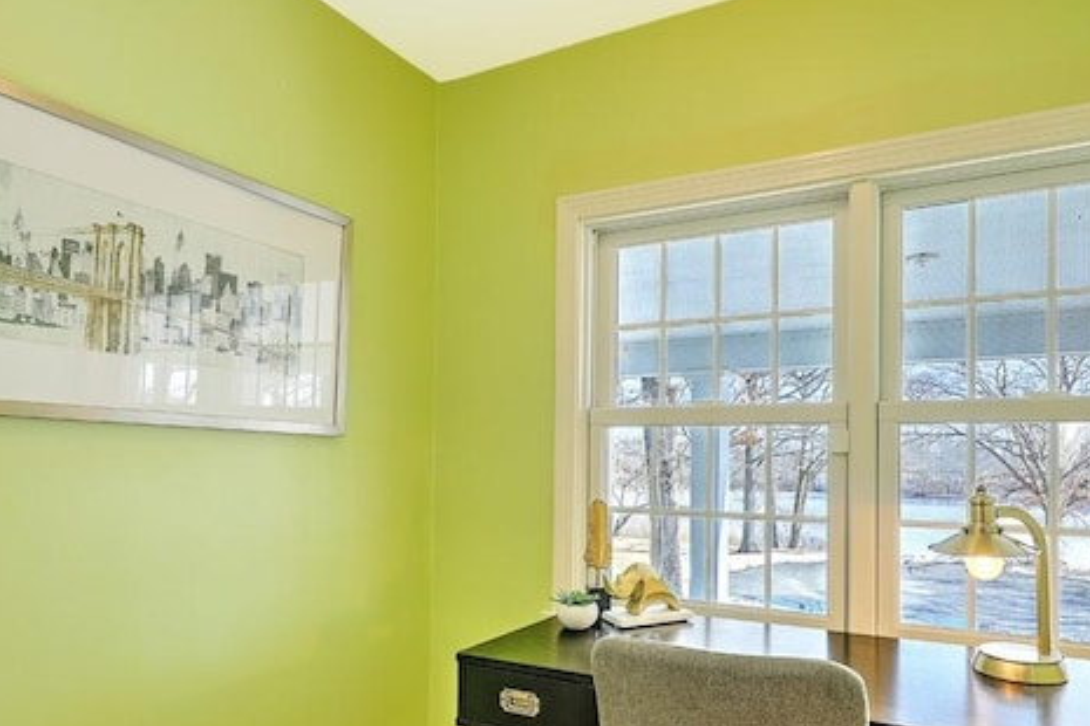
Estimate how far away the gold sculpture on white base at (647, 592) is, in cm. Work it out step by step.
Edges: (603, 614), (691, 614)
Physical size: about 22.0 cm
Apparent size = 691 - 603 = 88 px
Focal length: about 750 px
Depth = focal length * physical size / apparent size = 750 * 22.0 / 88 = 187.5 cm
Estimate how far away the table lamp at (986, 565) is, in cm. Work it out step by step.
Edges: (978, 485), (1051, 685)
Physical size: about 41.5 cm
Apparent size = sqrt((1051 - 978)^2 + (685 - 485)^2) = 213 px
Depth = focal length * physical size / apparent size = 750 * 41.5 / 213 = 146.1 cm
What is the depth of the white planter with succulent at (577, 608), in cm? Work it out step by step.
Edges: (554, 610), (601, 610)
Physical size: about 11.4 cm
Apparent size = 601 - 554 = 47 px
Depth = focal length * physical size / apparent size = 750 * 11.4 / 47 = 181.9 cm
